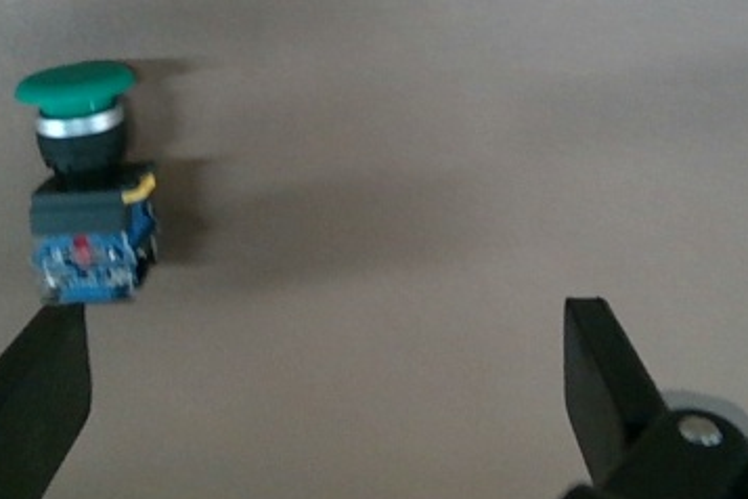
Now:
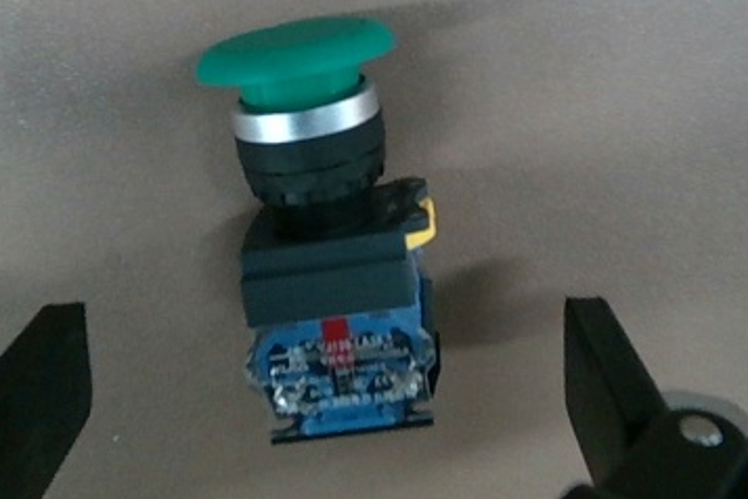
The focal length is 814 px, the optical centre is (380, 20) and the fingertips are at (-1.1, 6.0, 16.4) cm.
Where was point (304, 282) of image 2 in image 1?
[65, 215]
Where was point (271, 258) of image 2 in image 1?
[48, 200]
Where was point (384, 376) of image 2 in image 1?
[107, 271]
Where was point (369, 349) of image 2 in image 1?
[99, 255]
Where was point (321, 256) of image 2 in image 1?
[77, 201]
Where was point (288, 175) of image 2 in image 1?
[59, 155]
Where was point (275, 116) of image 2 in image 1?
[58, 121]
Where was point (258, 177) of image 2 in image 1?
[46, 153]
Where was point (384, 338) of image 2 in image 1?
[107, 250]
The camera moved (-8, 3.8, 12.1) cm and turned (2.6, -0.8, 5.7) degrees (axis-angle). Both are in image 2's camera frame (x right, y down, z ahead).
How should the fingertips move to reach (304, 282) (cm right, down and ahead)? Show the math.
Match in image 1: (65, 215)
Lens distortion: small
Without the rotation = (65, 215) rotated by (-2.6, 0.8, -5.7) degrees = (97, 284)
Disparity in x = 97 − 304 = -207 px
Pixels from centre = 97 − 380 = -283 px
Depth = (focal length × move right − pixels from centre × move ahead) / disparity = (814 × (-8) − (-283) × 12.1) / (-207) = (-6512 − (-3424.3)) / (-207) = -3087.7 / (-207) = 14.9 cm
Right of the camera = (x − centre x) × depth / focal length = (304 − 380) × 14.9 / 814 = -1.4 cm
Down from the camera = (y − centre y) × depth / focal length = (282 − 20) × 14.9 / 814 = 4.8 cm
Offset = (right, down, depth) − fingertips = (-1.4, 4.8, 14.9) − (-1.1, 6.0, 16.4) = (-0.3, -1.2, -1.5) cm
Is that point where the fingertips would close? maybe
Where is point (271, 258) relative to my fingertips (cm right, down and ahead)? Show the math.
Match in image 1: (48, 200)
Lens distortion: small
Without the rotation = (48, 200) rotated by (-2.6, 0.8, -5.7) degrees = (79, 270)
Disparity in x = 79 − 271 = -192 px
Pixels from centre = 79 − 380 = -301 px
Depth = (focal length × move right − pixels from centre × move ahead) / disparity = (814 × (-8) − (-301) × 12.1) / (-192) = (-6512 − (-3642.1)) / (-192) = -2869.9 / (-192) = 14.9 cm
Right of the camera = (x − centre x) × depth / focal length = (271 − 380) × 14.9 / 814 = -2.0 cm
Down from the camera = (y − centre y) × depth / focal length = (258 − 20) × 14.9 / 814 = 4.4 cm
Offset = (right, down, depth) − fingertips = (-2.0, 4.4, 14.9) − (-1.1, 6.0, 16.4) = (-0.9, -1.6, -1.5) cm
Is that point where the fingertips would close? maybe
